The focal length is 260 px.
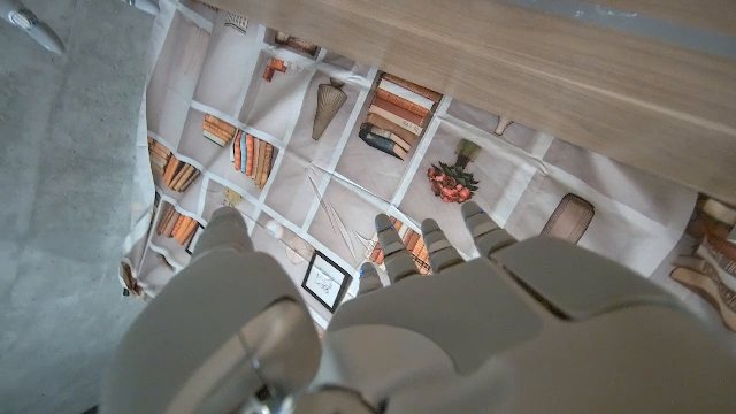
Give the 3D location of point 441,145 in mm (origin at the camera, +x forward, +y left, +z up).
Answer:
(502, -154, 123)

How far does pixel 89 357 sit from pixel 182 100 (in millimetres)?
1000

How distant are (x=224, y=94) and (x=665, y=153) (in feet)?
2.949

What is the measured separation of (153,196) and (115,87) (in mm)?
295

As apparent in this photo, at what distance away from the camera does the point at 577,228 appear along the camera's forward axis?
421 mm

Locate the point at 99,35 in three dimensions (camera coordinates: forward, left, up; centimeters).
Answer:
(66.0, 67.8, 42.3)

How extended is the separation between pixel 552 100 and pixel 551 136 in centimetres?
11.9

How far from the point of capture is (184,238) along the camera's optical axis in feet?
2.575

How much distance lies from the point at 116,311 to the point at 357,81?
122.7 centimetres

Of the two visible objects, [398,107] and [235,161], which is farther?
[235,161]

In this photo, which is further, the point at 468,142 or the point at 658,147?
the point at 468,142

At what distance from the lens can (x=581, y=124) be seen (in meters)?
0.363

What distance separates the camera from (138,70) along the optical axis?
760 millimetres

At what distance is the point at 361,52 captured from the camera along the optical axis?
0.496 m

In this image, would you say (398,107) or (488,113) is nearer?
(488,113)

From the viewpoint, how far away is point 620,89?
0.266 meters

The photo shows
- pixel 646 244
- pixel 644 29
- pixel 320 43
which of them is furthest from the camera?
pixel 320 43

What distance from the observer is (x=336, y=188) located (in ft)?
1.931

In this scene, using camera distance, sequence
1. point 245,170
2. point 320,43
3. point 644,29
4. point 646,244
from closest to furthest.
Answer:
point 644,29 → point 646,244 → point 320,43 → point 245,170

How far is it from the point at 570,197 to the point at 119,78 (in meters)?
1.132

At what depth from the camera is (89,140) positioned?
2.383 ft

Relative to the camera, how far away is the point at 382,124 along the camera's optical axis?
21.54 inches

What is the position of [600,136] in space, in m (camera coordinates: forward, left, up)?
(0.364, -0.340, 0.101)
